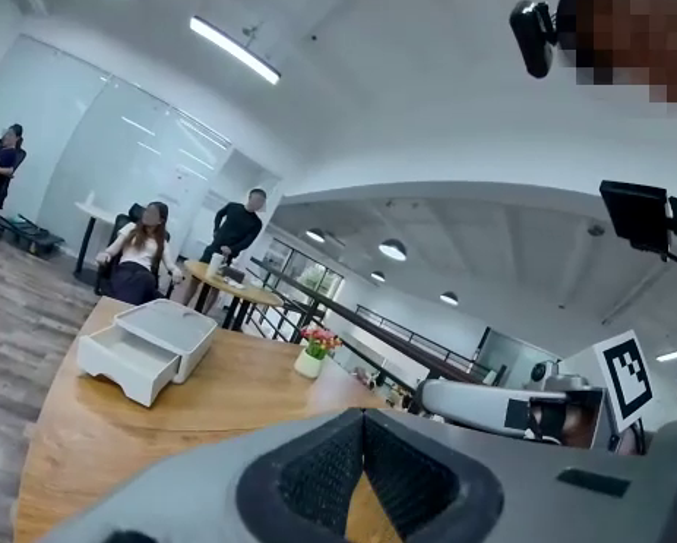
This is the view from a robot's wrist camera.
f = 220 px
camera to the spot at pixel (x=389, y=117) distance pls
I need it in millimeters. 2474 mm
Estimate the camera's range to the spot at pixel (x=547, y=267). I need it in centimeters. 335.6 cm
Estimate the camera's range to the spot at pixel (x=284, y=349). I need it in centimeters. 92.2 cm
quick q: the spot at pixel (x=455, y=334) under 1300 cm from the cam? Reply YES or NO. YES
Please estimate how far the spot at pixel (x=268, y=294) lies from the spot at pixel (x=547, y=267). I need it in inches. 198.3 in
